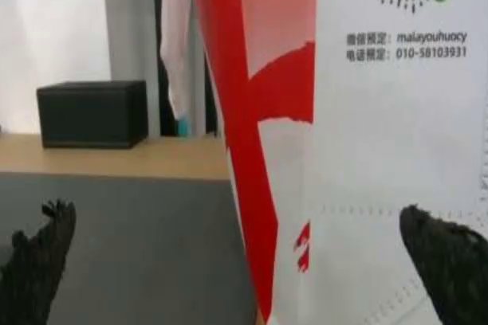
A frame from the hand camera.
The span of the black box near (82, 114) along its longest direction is 22.2 centimetres.
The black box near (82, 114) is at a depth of 79.3 centimetres.
